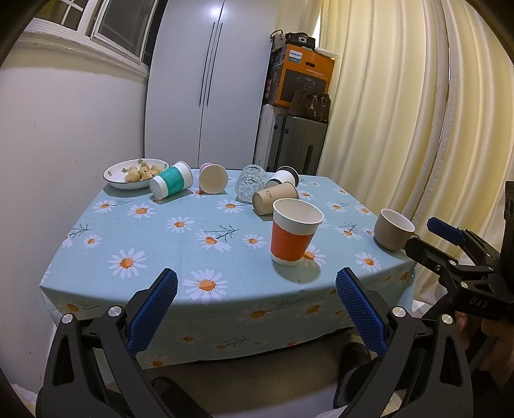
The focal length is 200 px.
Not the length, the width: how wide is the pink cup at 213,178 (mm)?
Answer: 76 mm
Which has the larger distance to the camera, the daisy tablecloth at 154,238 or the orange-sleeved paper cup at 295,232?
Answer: the daisy tablecloth
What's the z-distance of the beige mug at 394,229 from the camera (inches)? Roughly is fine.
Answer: 14 in
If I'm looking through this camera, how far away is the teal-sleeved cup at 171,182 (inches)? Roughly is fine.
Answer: 17 in
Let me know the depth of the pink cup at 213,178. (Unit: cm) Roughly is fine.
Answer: 48 cm
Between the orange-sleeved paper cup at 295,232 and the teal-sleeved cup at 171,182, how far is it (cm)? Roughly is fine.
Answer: 31 cm
